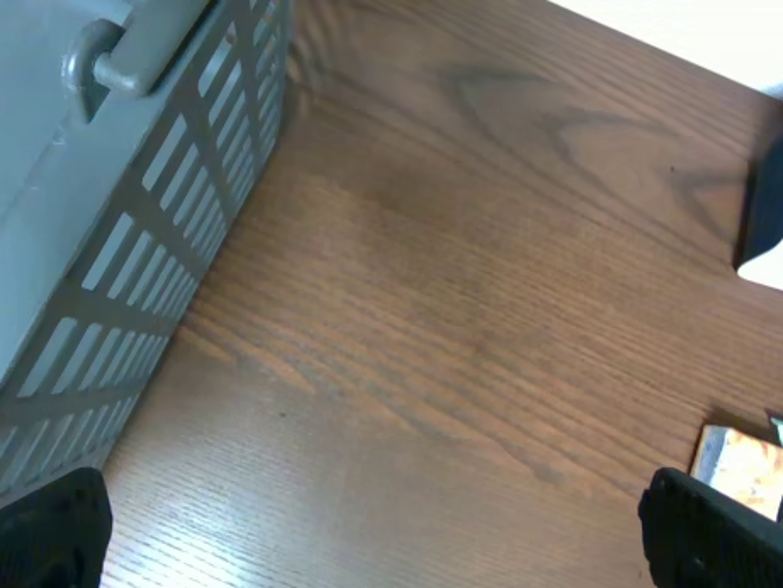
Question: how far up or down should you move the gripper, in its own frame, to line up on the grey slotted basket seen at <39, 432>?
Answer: You'd move 50 mm down.

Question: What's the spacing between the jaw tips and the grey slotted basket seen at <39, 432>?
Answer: 147 mm, roughly.

